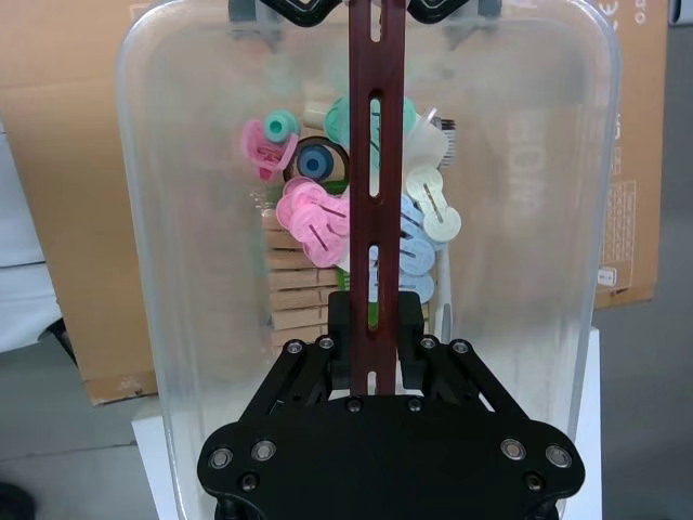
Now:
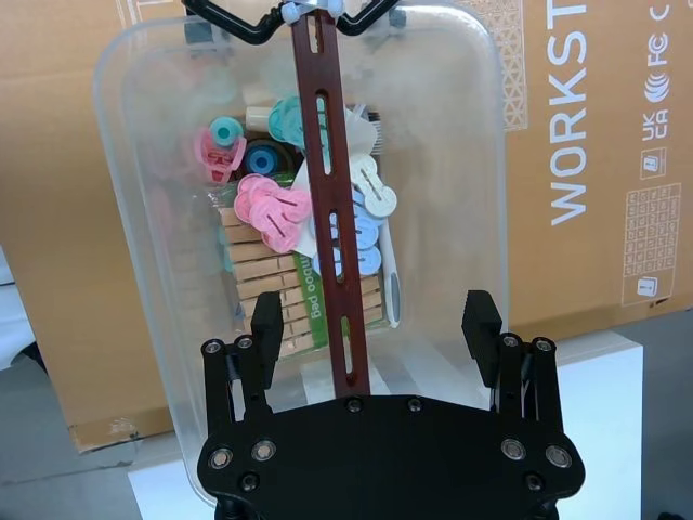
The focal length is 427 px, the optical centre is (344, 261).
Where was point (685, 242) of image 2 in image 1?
[643, 235]
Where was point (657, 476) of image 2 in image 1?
[658, 481]
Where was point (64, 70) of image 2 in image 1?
[89, 79]
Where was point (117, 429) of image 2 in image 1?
[125, 385]
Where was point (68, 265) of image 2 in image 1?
[88, 242]
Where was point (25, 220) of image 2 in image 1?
[54, 202]
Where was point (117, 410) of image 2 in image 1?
[125, 368]
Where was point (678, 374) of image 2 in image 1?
[678, 379]
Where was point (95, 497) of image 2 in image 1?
[110, 473]
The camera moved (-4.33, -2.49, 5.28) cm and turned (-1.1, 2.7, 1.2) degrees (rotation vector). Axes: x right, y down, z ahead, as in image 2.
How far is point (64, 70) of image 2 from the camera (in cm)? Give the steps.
In image 1: (89, 79)
Lens distortion: small
With the camera's turn undone = (89, 79) rotated by (1.1, -2.7, -1.2) degrees = (55, 69)
Shift in x = 55 - 64 = -9 px, too small to triangulate
Depth: about 31.7 cm
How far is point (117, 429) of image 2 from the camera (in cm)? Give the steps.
In image 1: (125, 385)
Lens distortion: small
With the camera's turn undone = (125, 385) rotated by (1.1, -2.7, -1.2) degrees = (103, 384)
Shift in y = 384 - 429 = -45 px
Pixels from centre = 384 - 261 = 123 px
Depth = (focal length * move down - pixels from centre * move ahead) / shift = (427 * (-2.49) - 123 * 5.28) / (-45) = (-1063.23 - 649.44) / (-45) = -1712.67 / (-45) = 38.1 cm
